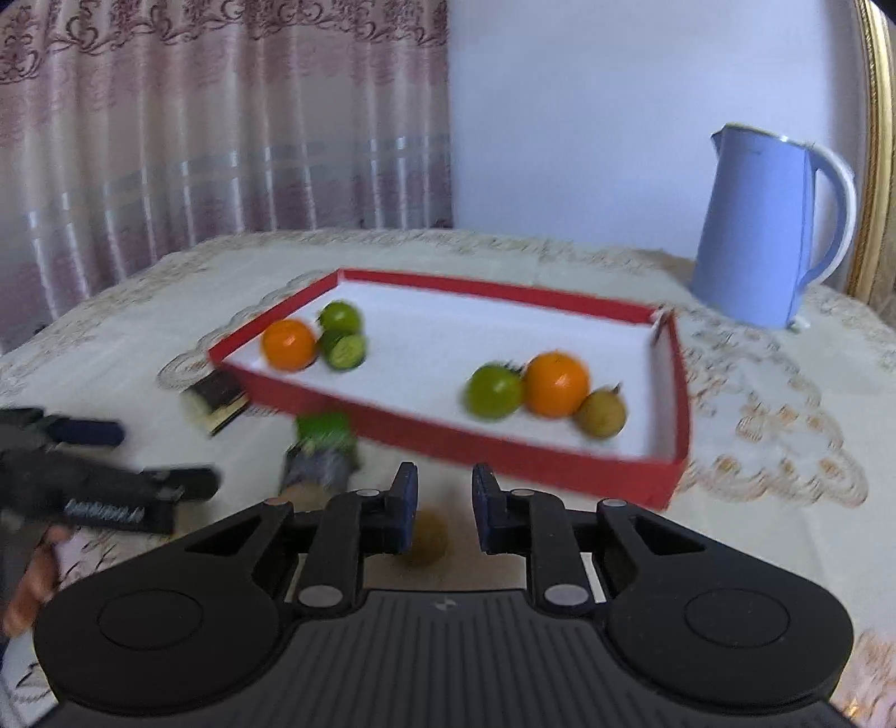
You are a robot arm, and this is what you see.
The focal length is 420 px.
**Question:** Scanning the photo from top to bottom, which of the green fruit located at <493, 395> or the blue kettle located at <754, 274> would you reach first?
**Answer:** the blue kettle

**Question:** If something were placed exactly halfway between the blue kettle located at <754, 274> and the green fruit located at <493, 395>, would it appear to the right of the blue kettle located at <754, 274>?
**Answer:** no

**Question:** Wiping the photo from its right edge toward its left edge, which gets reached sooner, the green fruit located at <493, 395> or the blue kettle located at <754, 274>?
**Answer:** the blue kettle

